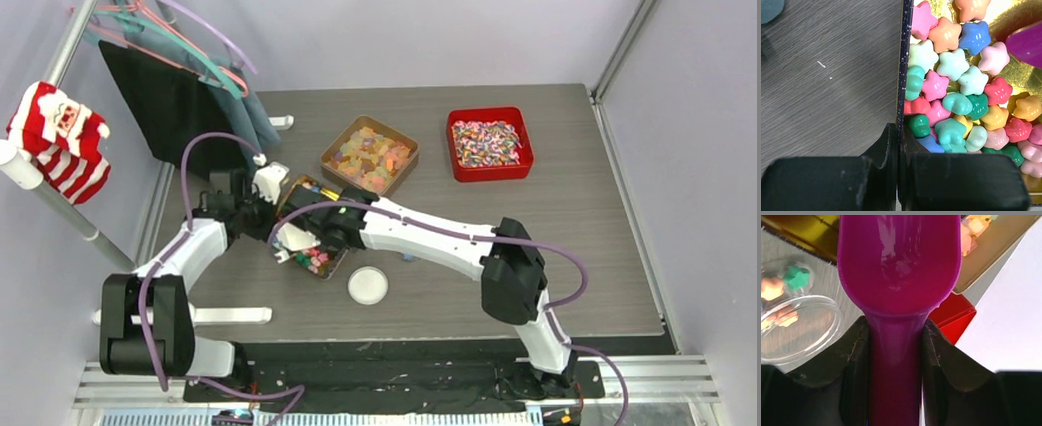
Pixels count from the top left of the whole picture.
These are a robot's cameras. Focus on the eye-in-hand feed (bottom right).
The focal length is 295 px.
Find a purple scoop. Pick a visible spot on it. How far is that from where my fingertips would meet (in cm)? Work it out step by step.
Where the fingertips would meet: pixel (896, 321), depth ≈ 14.9 cm
Purple scoop: pixel (895, 218), depth ≈ 11.4 cm
Ahead = object depth − fingertip depth = 11.4 − 14.9 = -3.5 cm
Right of the fingertips ≈ 0.0 cm
Down from the fingertips ≈ -4.4 cm
Distance = √(ahead² + right² + down²) = √((-3.5)² + 0.0² + (-4.4)²) = 5.6 cm
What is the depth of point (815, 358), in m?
0.087
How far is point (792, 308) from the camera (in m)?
0.309
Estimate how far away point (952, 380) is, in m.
0.066
